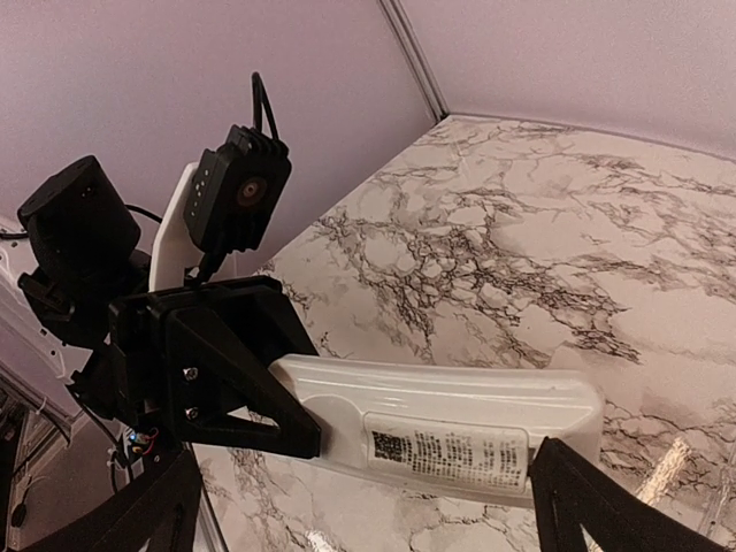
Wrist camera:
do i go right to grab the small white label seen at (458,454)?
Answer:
Yes.
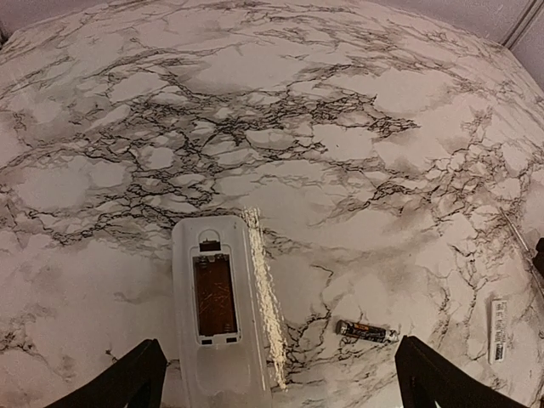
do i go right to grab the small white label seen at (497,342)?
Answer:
Yes.
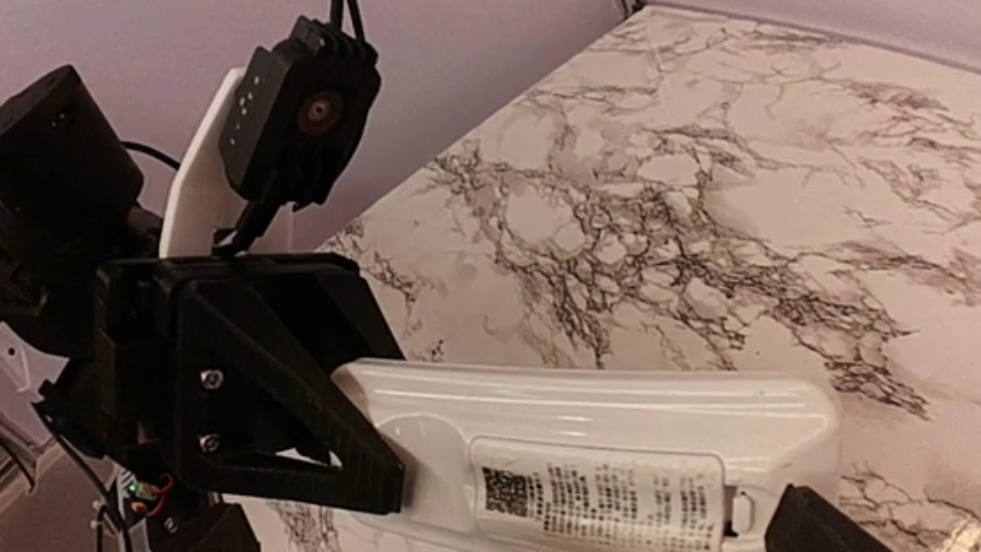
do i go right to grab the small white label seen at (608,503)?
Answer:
Yes.
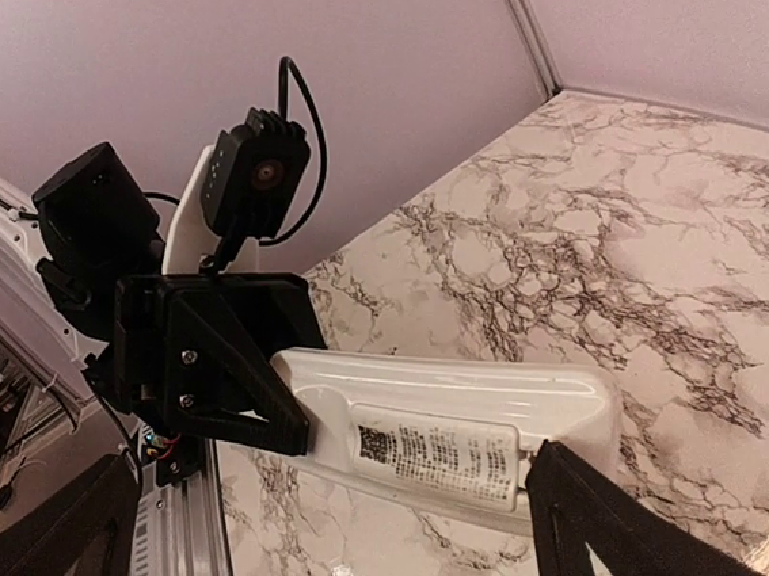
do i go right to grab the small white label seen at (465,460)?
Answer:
Yes.
